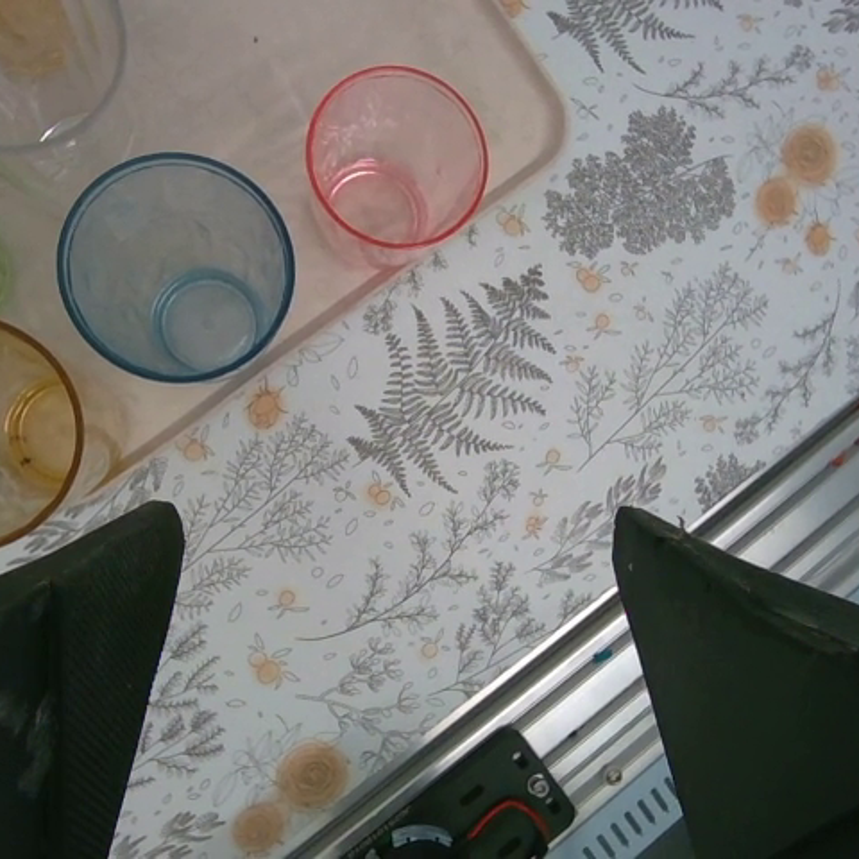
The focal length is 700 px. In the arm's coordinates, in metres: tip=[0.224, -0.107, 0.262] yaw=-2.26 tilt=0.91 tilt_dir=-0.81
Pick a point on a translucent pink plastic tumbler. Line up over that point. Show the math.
Translucent pink plastic tumbler: pixel (398, 144)
Going straight down, the gripper lands at: (328, 478)
Gap right in the image ≈ 0.038 m
Gap up in the image ≈ 0.192 m
Image right, in the arm's axes = (cos(yaw), sin(yaw)) = (cos(-2.26), sin(-2.26)) = (-0.636, -0.772)
Image up, in the arm's axes = (-sin(yaw), cos(yaw)) = (0.772, -0.636)
Move = gap right × image right + gap up × image up = 0.038 × (-0.636, -0.772) + 0.192 × (0.772, -0.636) = (0.124, -0.151) m
Goal = tip + move = (0.224, -0.107) + (0.124, -0.151) = (0.348, -0.258) m
Distance to move = √(0.124² + (-0.151)²) = 0.195 m
Already lined up (within 0.02 m)? 0.195 ≥ 0.02, so no
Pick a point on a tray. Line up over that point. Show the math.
Tray: pixel (226, 79)
Going straight down, the gripper lands at: (328, 478)
Gap right in the image ≈ -0.059 m
Gap up in the image ≈ 0.223 m
Image right, in the arm's axes = (cos(yaw), sin(yaw)) = (cos(-2.26), sin(-2.26)) = (-0.636, -0.772)
Image up, in the arm's axes = (-sin(yaw), cos(yaw)) = (0.772, -0.636)
Move = gap right × image right + gap up × image up = -0.059 × (-0.636, -0.772) + 0.223 × (0.772, -0.636) = (0.210, -0.096) m
Goal = tip + move = (0.224, -0.107) + (0.210, -0.096) = (0.434, -0.203) m
Distance to move = √(0.210² + (-0.096)²) = 0.231 m
Already lined up (within 0.02 m)? 0.231 ≥ 0.02, so no
